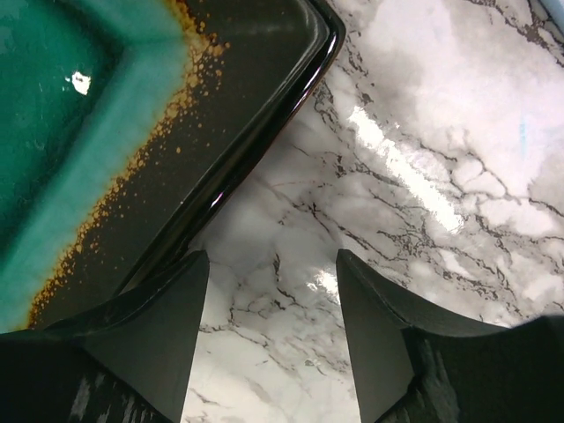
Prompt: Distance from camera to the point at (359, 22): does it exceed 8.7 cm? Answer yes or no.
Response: yes

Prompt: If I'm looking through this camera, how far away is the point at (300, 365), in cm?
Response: about 17.3 cm

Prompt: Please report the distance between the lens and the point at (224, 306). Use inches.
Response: about 6.4 in

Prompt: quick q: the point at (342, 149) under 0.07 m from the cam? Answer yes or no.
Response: no

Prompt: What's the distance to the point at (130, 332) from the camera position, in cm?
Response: about 7.7 cm

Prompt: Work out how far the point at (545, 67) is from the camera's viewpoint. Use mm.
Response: about 125 mm

